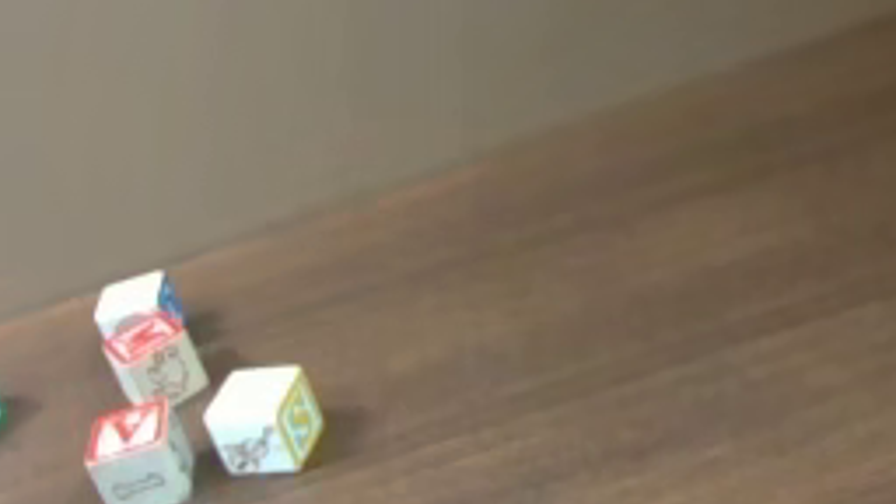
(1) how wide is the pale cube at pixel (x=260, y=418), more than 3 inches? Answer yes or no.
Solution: no
